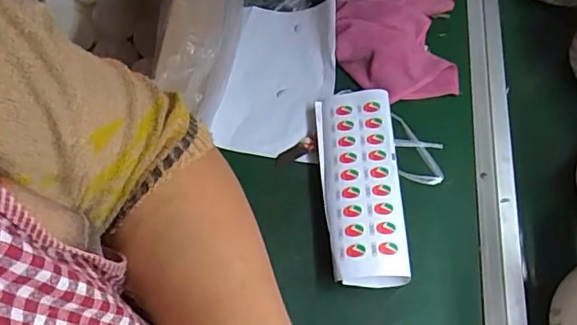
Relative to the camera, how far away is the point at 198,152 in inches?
12.33

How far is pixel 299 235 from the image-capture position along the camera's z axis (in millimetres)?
568

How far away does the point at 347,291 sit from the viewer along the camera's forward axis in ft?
1.715

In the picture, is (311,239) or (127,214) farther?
(311,239)

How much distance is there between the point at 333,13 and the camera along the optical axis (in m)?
0.660

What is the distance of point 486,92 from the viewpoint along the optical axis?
624 millimetres

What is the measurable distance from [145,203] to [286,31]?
17.96 inches

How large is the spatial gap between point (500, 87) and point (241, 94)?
33.0cm

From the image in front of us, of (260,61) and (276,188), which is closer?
(276,188)

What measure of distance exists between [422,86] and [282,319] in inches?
17.36

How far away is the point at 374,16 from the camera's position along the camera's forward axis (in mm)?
630

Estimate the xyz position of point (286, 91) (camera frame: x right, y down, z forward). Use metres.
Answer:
(-0.003, -0.093, 0.657)

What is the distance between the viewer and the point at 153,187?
0.956 ft

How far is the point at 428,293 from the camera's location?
0.530m

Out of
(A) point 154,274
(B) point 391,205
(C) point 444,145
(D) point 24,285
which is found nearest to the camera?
(D) point 24,285

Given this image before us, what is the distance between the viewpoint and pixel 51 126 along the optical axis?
23.8 centimetres

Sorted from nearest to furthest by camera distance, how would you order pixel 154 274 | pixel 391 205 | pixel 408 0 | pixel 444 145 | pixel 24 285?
pixel 24 285 < pixel 154 274 < pixel 391 205 < pixel 444 145 < pixel 408 0

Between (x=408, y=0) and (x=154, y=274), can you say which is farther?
(x=408, y=0)

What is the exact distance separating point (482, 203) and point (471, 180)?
2.9 centimetres

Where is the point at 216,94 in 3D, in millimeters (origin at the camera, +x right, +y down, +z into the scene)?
(-87, -82, 608)

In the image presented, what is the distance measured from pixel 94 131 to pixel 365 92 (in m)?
0.407

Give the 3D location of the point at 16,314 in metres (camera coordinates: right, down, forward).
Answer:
(-0.107, 0.060, 0.200)

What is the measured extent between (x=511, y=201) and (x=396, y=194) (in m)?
0.132
